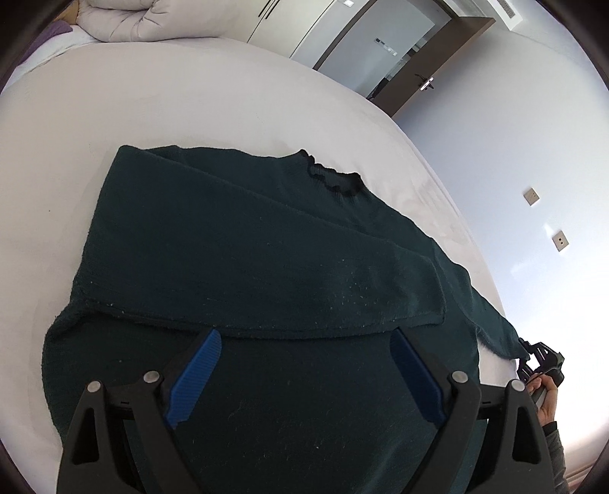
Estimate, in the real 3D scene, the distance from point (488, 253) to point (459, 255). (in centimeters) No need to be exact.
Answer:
Around 98 cm, point to point.
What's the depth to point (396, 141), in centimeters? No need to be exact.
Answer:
70 cm or so.
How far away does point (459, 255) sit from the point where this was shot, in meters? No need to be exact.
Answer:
Looks like 0.44 m.
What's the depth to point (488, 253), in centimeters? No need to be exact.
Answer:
About 107 cm from the camera.
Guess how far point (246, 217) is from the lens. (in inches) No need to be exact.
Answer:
Maybe 7 in.
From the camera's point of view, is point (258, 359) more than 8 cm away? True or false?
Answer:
True.
